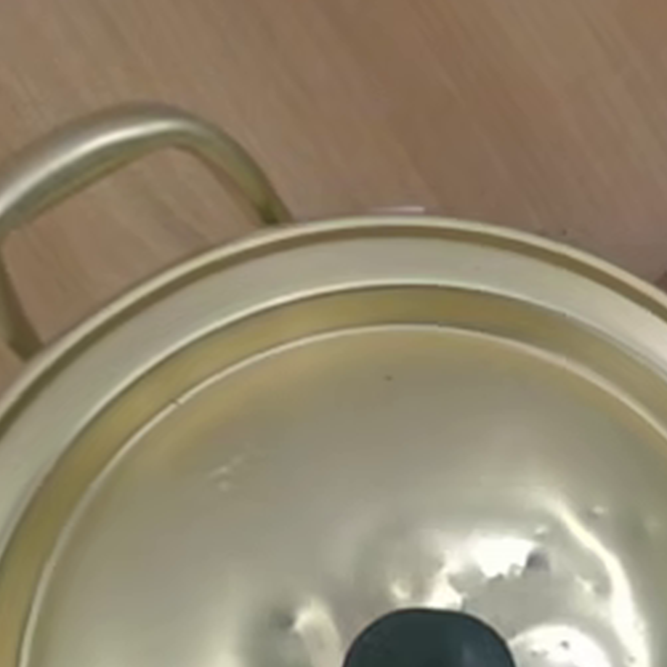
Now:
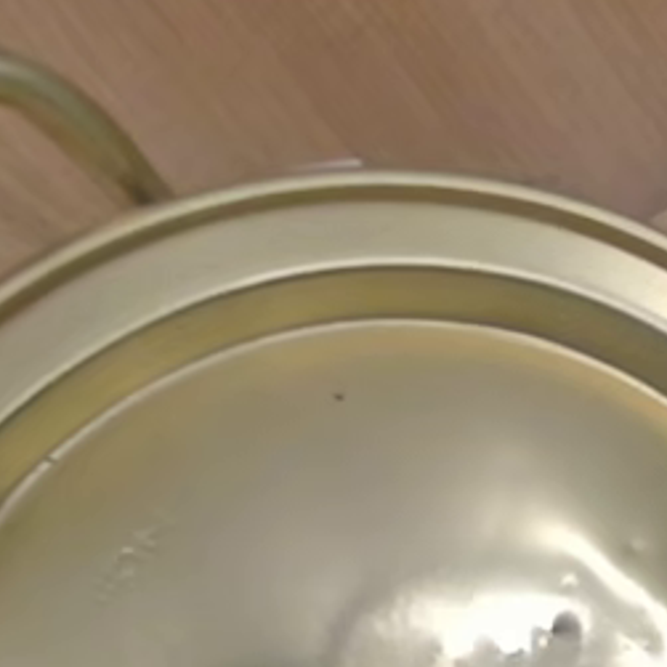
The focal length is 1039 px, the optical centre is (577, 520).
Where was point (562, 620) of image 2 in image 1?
[533, 557]
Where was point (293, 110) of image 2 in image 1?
[389, 159]
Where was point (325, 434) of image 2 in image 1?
[375, 405]
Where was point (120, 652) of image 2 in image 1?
[211, 544]
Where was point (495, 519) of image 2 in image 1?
[493, 479]
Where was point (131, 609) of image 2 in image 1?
[222, 515]
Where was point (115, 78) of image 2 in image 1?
[254, 126]
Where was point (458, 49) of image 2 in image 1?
[528, 118]
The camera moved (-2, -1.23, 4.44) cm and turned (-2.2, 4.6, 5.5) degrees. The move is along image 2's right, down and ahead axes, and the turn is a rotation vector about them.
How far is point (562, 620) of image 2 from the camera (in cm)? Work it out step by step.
Match in image 1: (533, 557)
Lens distortion: small
Without the rotation = (533, 557) rotated by (2.2, -4.6, -5.5) degrees = (451, 525)
Parallax in x = 451 - 562 = -111 px
Pixels from centre = 451 - 577 = -126 px
Depth = (focal length * move right - pixels from centre * move ahead) / parallax = (1039 * (-2) - (-126) * 4.44) / (-111) = (-2078 - (-559.44)) / (-111) = -1518.56 / (-111) = 13.7 cm
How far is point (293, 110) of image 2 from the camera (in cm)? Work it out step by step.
Match in image 1: (389, 159)
Lens distortion: small
Without the rotation = (389, 159) rotated by (2.2, -4.6, -5.5) degrees = (261, 131)
Parallax in x = 261 - 293 = -32 px
Pixels from centre = 261 - 577 = -316 px
Depth = (focal length * move right - pixels from centre * move ahead) / parallax = (1039 * (-2) - (-316) * 4.44) / (-32) = (-2078 - (-1403.04)) / (-32) = -674.96 / (-32) = 21.1 cm
